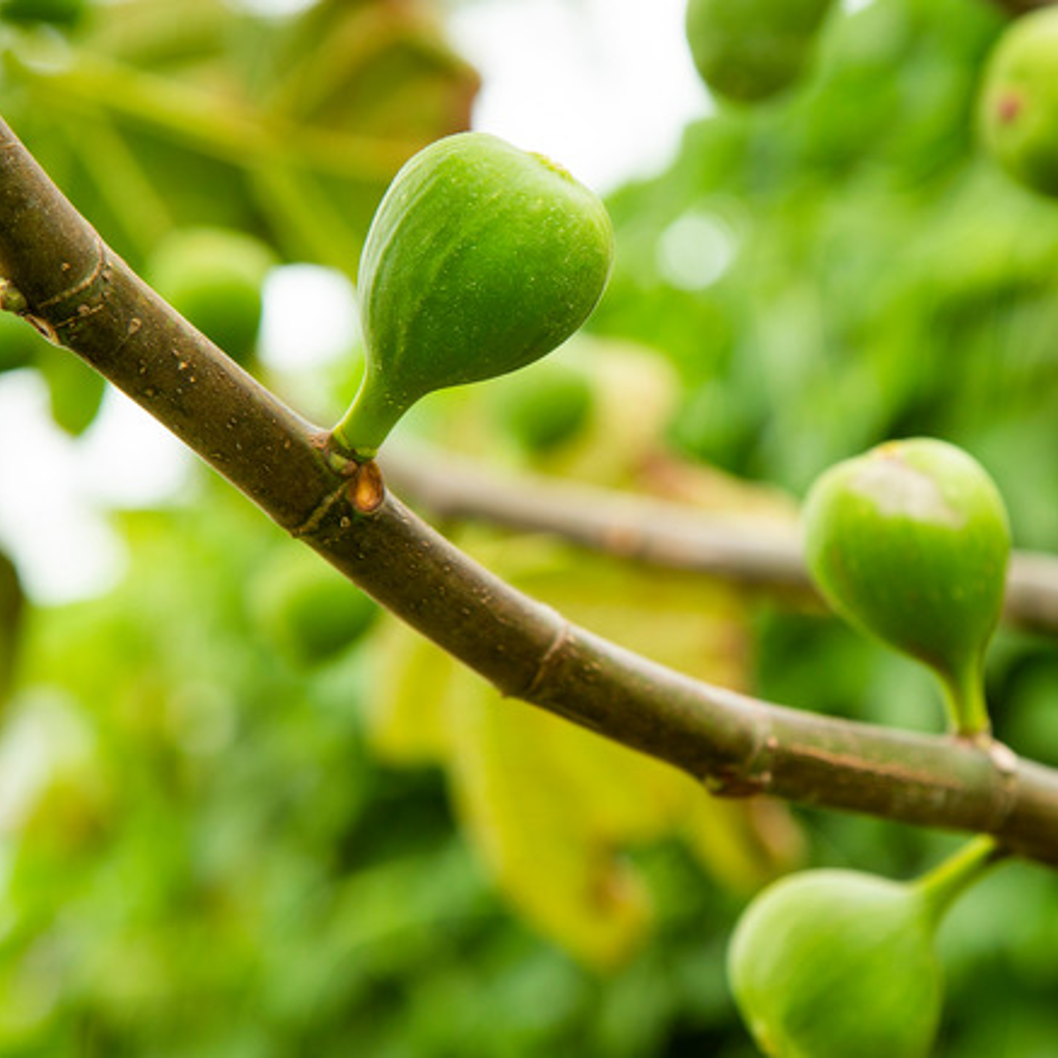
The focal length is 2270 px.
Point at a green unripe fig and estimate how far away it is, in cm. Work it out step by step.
Location: (469, 276)
Endpoints: (332, 445), (556, 165)
Size in pixels = sqrt((556 - 332)^2 + (445 - 165)^2) = 359 px
True size ≈ 3.6 cm
Distance from the camera = focal length * true size / size in pixels = 2270 * 3.6 / 359 = 22.8 cm
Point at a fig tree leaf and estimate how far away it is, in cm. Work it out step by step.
Location: (566, 769)
Endpoints: (474, 532), (648, 928)
Size in pixels = sqrt((648 - 474)^2 + (928 - 532)^2) = 433 px
True size ≈ 9.2 cm
Distance from the camera = focal length * true size / size in pixels = 2270 * 9.2 / 433 = 48.2 cm
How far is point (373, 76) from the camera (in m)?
0.47
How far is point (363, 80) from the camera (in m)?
0.47
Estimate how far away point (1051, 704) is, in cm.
64.1
